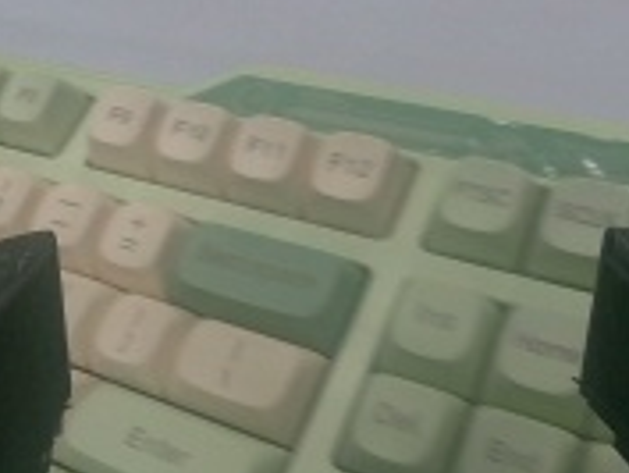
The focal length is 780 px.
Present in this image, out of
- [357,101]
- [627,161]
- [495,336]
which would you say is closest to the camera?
[495,336]

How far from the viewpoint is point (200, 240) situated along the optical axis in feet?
0.505

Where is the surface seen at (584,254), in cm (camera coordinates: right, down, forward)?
(4.7, 0.3, 13.6)

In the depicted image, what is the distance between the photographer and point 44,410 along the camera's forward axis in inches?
3.51

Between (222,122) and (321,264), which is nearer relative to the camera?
(321,264)

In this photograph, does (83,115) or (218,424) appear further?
(83,115)

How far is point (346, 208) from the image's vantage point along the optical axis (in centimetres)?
15.3

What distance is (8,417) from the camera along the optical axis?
0.080 metres

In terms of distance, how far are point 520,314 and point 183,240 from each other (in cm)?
6.8

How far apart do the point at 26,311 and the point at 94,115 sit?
0.332 ft

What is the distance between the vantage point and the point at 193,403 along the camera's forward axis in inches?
5.54

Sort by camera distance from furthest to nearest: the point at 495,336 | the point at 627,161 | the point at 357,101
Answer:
1. the point at 357,101
2. the point at 627,161
3. the point at 495,336

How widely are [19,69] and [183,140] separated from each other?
60mm

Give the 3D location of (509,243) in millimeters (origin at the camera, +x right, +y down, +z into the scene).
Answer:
(35, 1, 142)

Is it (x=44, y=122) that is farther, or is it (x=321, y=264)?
(x=44, y=122)

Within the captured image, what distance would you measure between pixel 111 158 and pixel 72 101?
2.4 centimetres

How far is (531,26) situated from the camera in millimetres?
229

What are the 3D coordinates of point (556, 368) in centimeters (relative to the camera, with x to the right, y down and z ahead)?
(3.9, 2.1, 12.6)

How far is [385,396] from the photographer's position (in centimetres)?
13.1

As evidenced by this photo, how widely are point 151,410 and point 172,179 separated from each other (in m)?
0.055

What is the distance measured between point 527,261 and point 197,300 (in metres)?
0.063

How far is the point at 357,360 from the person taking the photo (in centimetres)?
13.9

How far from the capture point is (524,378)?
12.7cm
